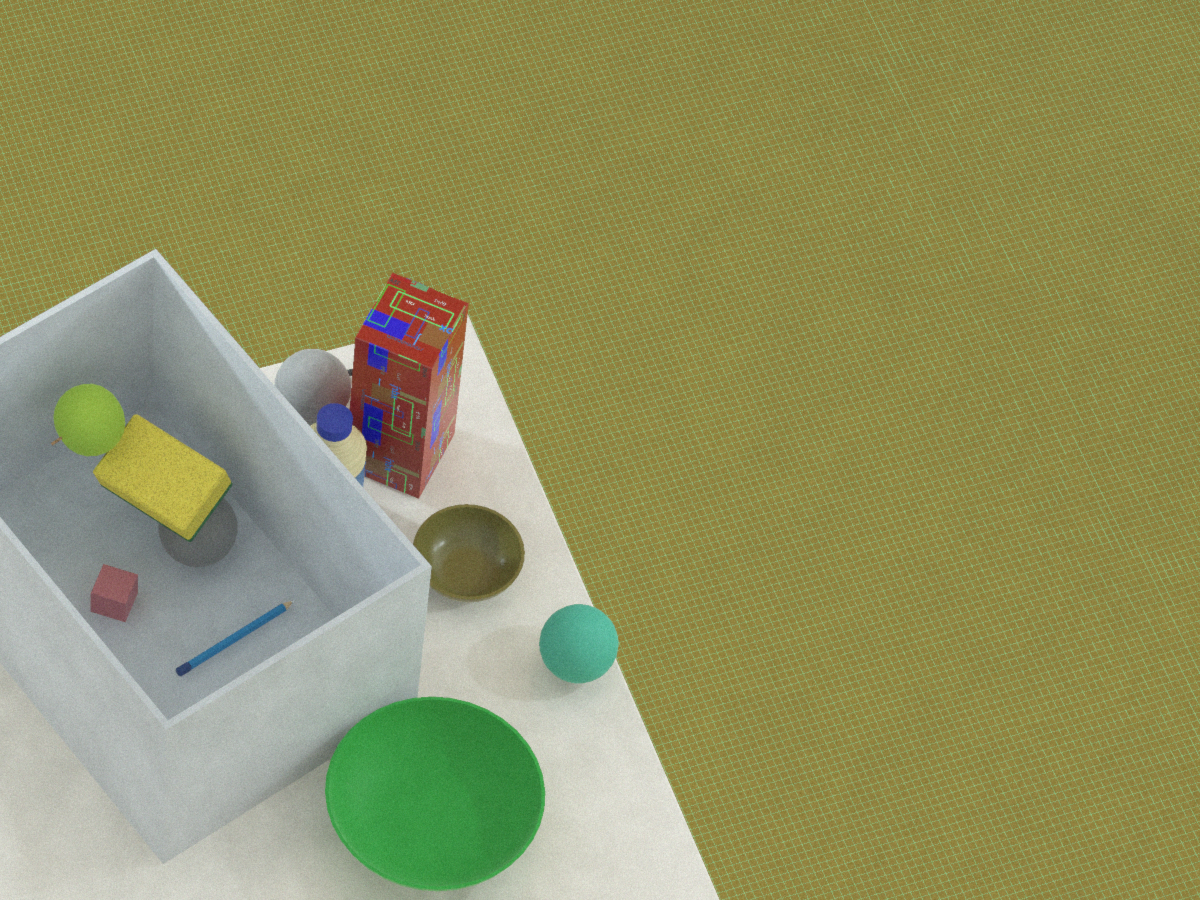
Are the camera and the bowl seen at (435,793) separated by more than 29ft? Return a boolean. False
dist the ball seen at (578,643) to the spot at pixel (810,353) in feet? 4.6ft
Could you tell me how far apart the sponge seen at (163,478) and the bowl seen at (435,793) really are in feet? 1.1ft
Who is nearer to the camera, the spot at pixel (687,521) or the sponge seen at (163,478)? The sponge seen at (163,478)
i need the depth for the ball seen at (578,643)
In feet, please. 13.3ft
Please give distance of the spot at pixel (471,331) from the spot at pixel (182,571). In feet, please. 1.2ft
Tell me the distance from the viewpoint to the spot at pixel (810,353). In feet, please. 17.8ft
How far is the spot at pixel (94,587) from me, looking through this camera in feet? 13.4ft
